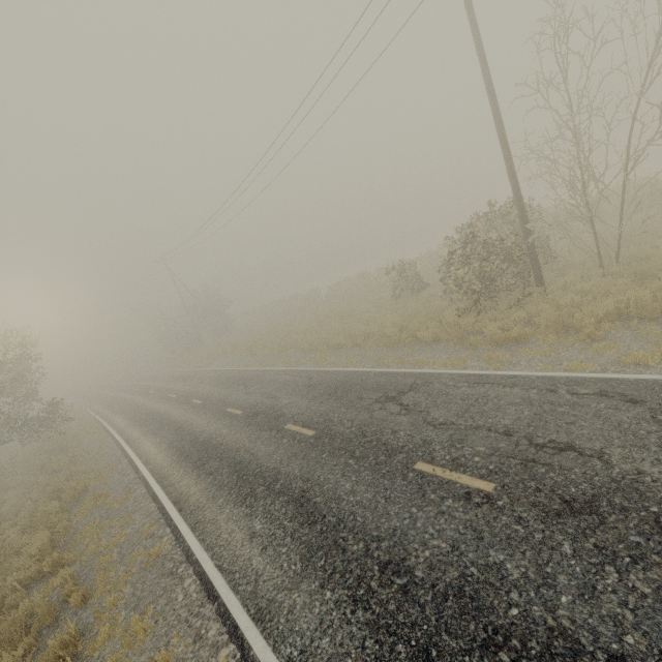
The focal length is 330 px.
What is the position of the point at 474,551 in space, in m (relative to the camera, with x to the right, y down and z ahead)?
(1.91, 2.95, 4.42)

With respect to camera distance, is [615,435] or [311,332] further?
[311,332]

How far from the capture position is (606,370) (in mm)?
6969

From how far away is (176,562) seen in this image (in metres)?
7.02

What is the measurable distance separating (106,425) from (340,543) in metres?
22.6

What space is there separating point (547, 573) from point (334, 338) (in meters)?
13.5

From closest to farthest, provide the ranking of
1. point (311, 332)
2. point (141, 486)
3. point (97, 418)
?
1. point (141, 486)
2. point (311, 332)
3. point (97, 418)

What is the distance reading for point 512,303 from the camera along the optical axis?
12562 mm

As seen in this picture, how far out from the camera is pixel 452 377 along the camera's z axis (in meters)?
9.09

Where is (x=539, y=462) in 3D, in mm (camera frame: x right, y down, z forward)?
(3321, 2101, 5273)

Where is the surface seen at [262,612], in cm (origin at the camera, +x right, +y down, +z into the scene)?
(-104, 424, 498)

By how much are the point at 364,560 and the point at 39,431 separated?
25.4 meters

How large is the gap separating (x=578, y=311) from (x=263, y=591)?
422 inches

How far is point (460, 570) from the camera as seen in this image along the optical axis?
427cm

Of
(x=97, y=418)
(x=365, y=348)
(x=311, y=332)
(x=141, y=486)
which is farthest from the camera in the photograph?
(x=97, y=418)

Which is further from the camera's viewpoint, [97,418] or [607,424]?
[97,418]

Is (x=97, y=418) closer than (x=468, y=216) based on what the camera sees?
Yes

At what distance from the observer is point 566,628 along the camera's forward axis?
3.35 meters

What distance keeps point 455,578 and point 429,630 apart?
661mm

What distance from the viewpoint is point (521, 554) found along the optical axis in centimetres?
414

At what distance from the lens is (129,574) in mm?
7328
